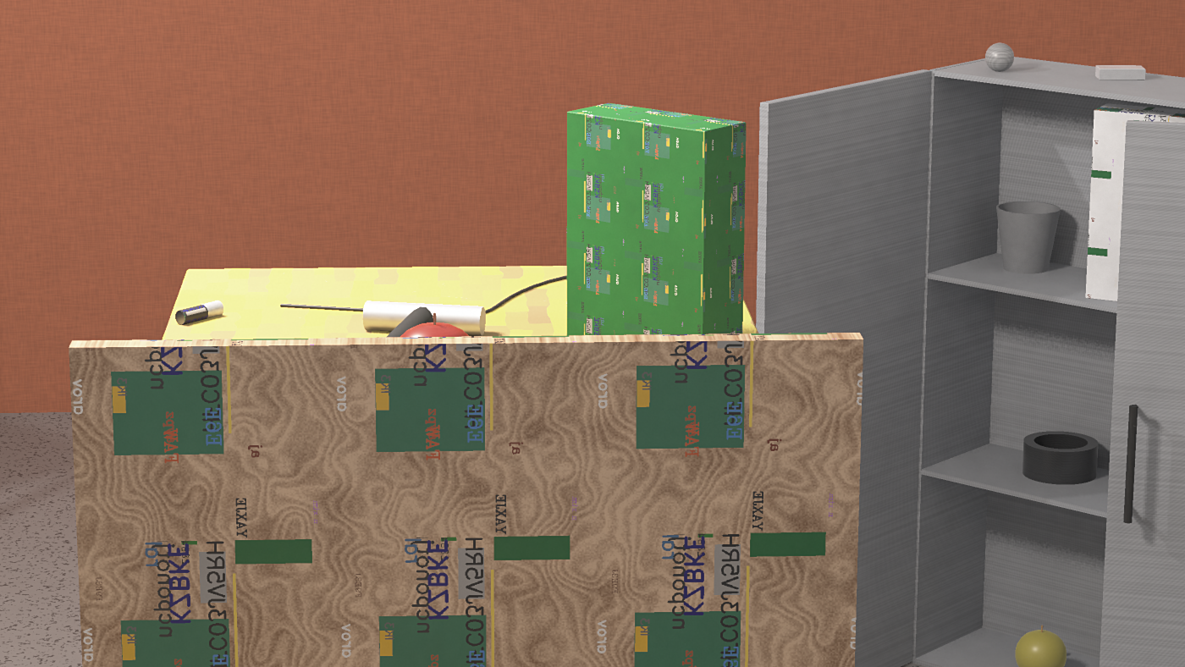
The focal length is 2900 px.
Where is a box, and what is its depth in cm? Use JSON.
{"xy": [654, 222], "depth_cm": 257.0}
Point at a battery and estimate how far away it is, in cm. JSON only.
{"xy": [199, 312], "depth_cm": 270.9}
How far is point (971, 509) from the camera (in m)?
4.277
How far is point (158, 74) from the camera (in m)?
5.368
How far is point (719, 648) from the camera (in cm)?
214.7
